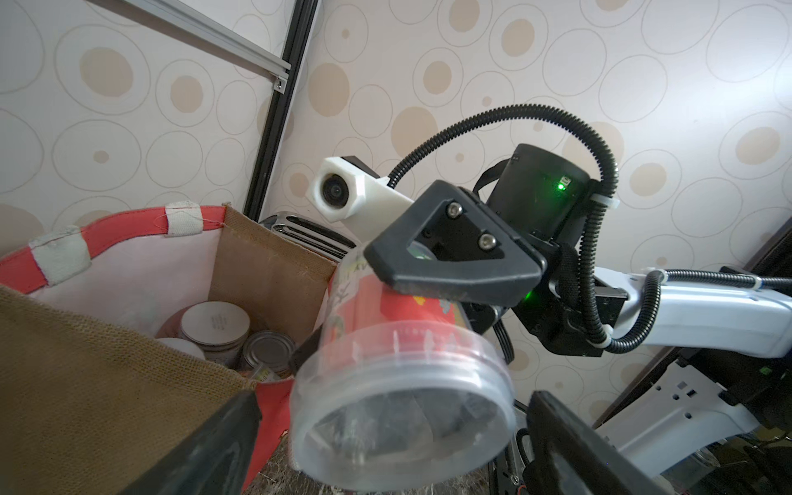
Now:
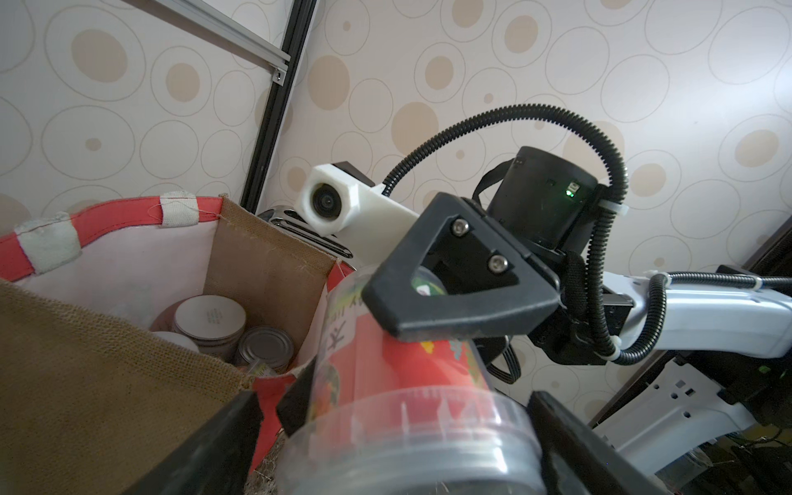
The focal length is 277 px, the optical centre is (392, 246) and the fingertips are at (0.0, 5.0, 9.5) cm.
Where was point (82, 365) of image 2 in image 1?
[95, 372]
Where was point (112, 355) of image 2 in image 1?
[121, 362]
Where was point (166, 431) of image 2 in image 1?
[172, 434]
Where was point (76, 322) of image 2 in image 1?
[87, 331]
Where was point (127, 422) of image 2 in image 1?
[136, 426]
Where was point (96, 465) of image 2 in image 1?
[107, 467]
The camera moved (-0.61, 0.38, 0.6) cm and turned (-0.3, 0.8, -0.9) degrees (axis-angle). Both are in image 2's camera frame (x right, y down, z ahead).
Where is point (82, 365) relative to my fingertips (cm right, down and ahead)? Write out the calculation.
Same point in image 1: (95, 372)
Lens distortion: small
With the camera's turn undone = (95, 372) rotated by (0.3, -0.8, 0.9) degrees = (85, 367)
Parallax in x = 85 - 82 = 3 px, too small to triangulate
Estimated depth ~ 17.0 cm
Right of the camera ~ -19.2 cm
Down from the camera ~ 6.8 cm
Offset = (right, down, depth) - fingertips = (-19.2, 6.8, 17.0) - (0.0, 5.0, 9.5) = (-19.2, 1.8, 7.5) cm
If I closed now, would that point be between the fingertips? no
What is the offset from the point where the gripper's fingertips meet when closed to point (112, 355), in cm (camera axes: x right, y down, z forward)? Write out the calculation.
Same point in image 1: (121, 362)
Lens distortion: small
With the camera's turn undone = (121, 362) rotated by (0.3, -0.8, 0.9) degrees = (112, 358)
Parallax in y = 358 - 355 = 3 px, too small to triangulate
Estimated depth ~ 17.1 cm
Right of the camera ~ -17.4 cm
Down from the camera ~ 6.3 cm
Offset = (right, down, depth) - fingertips = (-17.4, 6.3, 17.1) - (0.0, 5.0, 9.5) = (-17.4, 1.3, 7.6) cm
If I closed now, would that point be between the fingertips? no
